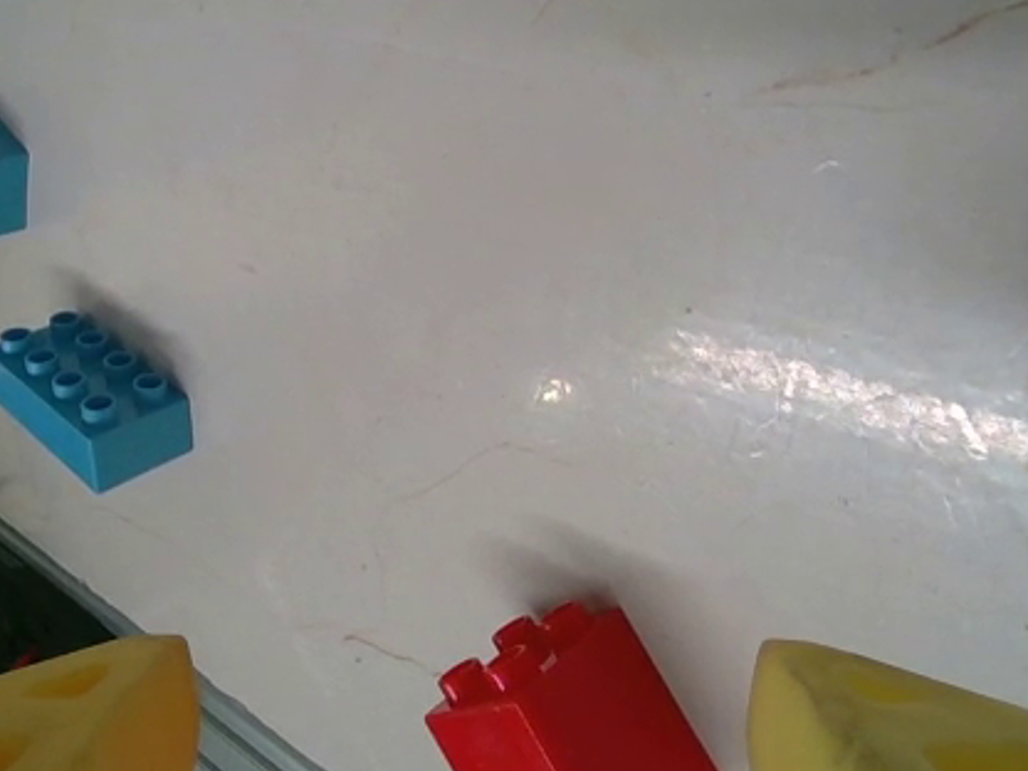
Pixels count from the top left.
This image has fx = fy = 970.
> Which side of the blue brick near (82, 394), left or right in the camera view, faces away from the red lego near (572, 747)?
left
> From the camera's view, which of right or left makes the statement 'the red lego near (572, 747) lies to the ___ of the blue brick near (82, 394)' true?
right
